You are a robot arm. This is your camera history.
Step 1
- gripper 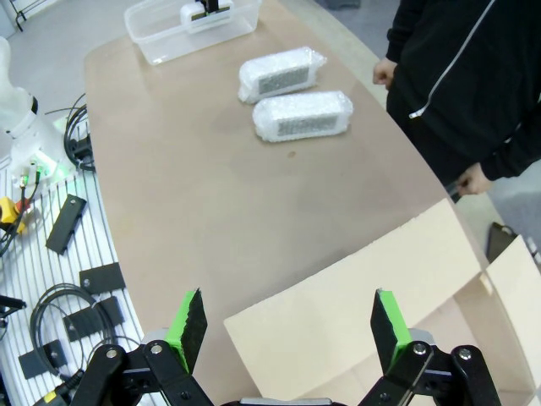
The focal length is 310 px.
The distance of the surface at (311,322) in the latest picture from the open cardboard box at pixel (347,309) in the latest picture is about 45 millimeters.
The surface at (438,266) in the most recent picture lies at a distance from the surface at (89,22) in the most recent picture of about 3330 millimeters.
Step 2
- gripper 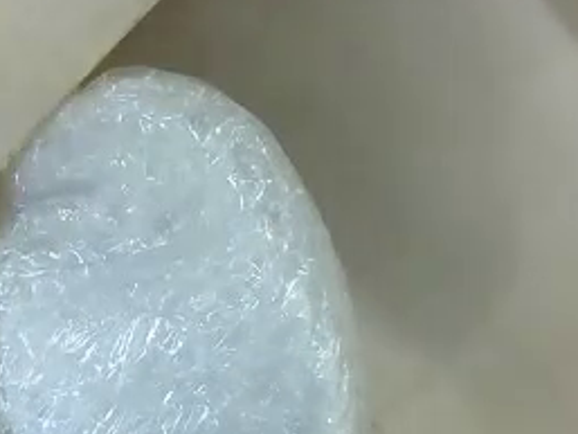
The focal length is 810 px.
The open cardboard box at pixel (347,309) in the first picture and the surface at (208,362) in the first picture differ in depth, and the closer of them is the open cardboard box at pixel (347,309) in the first picture.
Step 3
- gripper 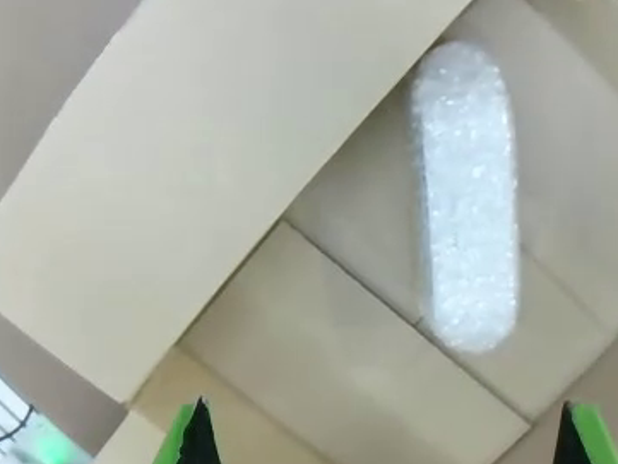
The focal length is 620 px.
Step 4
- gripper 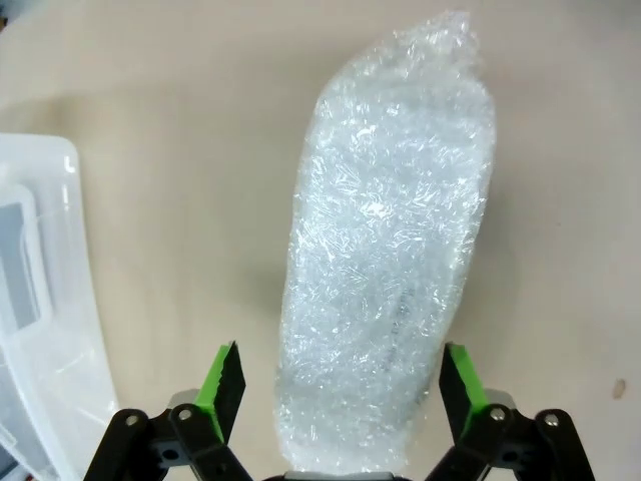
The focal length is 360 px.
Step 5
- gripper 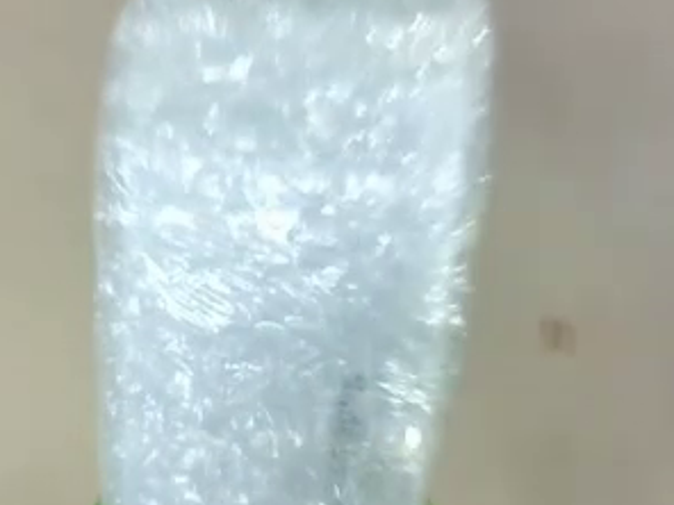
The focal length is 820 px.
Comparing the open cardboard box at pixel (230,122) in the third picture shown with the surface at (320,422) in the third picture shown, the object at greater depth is the surface at (320,422) in the third picture shown.
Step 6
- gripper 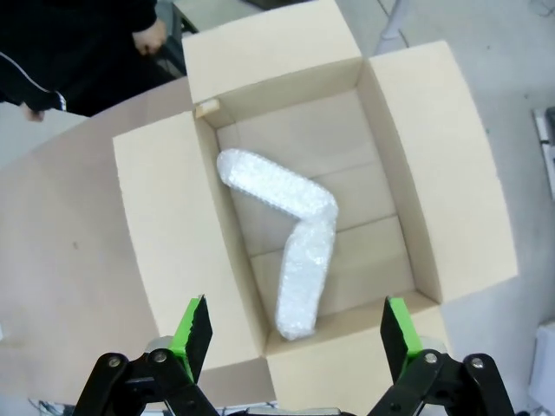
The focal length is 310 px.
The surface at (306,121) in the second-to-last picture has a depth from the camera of 106 millimeters.
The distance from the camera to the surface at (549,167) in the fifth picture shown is 340 millimeters.
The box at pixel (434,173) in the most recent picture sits 364 millimeters from the camera.
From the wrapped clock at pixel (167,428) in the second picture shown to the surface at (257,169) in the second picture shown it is 37 millimeters.
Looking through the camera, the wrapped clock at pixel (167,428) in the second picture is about 104 millimeters away.
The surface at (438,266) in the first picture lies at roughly 354 millimeters from the camera.
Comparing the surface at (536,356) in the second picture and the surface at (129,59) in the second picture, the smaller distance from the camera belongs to the surface at (129,59) in the second picture.
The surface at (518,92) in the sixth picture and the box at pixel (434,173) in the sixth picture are 1514 millimeters apart.
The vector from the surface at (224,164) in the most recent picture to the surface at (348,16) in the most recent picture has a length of 1349 millimeters.
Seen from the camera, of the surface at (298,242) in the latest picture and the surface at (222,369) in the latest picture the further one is the surface at (222,369) in the latest picture.
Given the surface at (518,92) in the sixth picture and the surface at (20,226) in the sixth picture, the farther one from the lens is the surface at (518,92) in the sixth picture.
